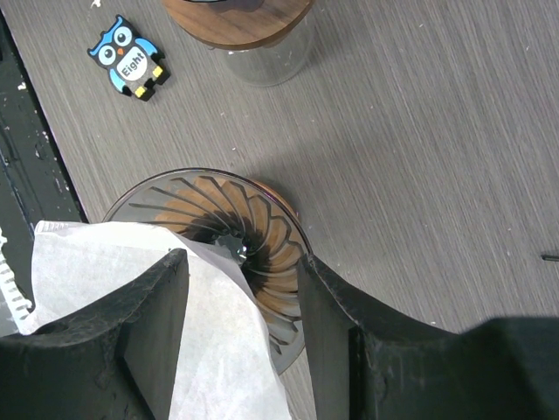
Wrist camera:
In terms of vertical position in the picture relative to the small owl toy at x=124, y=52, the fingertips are further down.
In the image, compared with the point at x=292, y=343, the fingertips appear higher.
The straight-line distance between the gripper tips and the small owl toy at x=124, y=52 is 28.6 cm.
